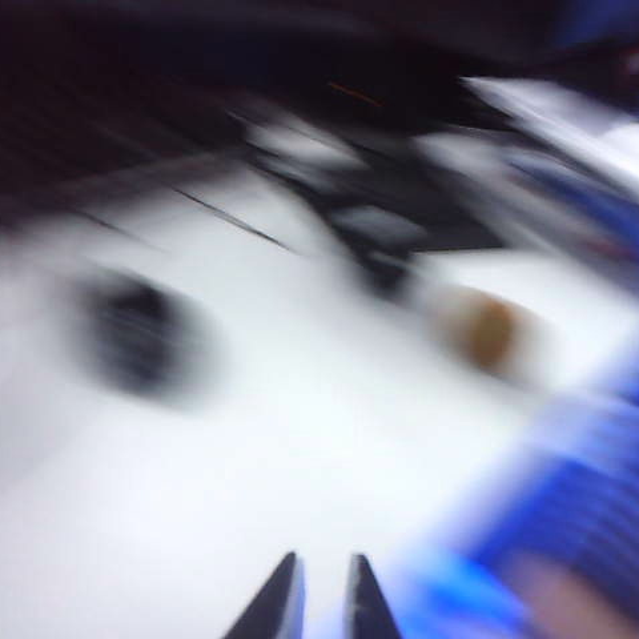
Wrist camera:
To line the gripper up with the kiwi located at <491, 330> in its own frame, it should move 0.09 meters to the right and 0.15 meters down.
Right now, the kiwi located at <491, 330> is 0.38 meters from the gripper tips.
